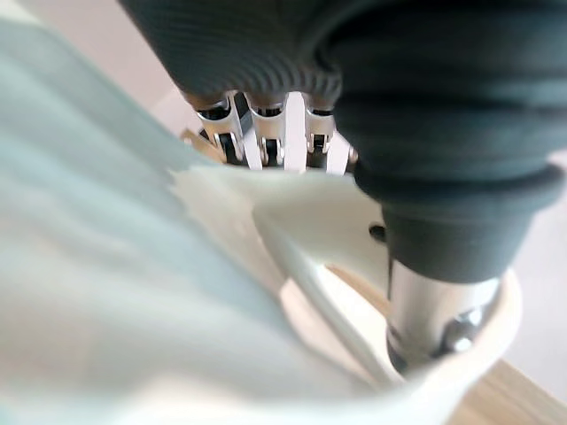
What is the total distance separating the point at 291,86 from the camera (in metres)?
0.07

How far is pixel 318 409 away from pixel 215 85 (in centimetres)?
16.6

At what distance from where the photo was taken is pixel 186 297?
0.16m

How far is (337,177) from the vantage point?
0.14m

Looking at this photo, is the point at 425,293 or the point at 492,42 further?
the point at 425,293

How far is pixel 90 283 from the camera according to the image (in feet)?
0.50

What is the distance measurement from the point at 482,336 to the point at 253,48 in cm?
17.5

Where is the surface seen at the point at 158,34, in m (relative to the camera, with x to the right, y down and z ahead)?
(-0.034, -0.048, 0.069)

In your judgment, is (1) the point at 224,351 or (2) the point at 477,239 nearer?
(2) the point at 477,239

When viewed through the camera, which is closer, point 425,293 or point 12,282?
point 425,293

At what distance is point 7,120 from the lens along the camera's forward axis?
0.616 ft

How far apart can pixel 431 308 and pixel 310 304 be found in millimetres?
87

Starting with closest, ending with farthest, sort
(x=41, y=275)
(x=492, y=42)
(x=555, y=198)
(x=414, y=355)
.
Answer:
(x=492, y=42) < (x=555, y=198) < (x=414, y=355) < (x=41, y=275)

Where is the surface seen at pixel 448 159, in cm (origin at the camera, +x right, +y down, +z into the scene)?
(3.0, -1.1, 5.1)

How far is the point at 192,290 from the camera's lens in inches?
6.29

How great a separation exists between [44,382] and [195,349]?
6.8 centimetres

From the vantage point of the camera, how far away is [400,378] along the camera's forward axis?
127mm

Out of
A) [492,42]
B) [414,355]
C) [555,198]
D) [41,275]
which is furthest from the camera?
[41,275]

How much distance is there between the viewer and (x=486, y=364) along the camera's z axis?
13.3 centimetres

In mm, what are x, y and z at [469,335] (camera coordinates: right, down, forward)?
(69, 45, 103)

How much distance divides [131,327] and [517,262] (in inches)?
10.24

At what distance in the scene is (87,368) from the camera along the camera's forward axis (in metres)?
0.13

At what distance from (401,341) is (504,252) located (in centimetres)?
5.9
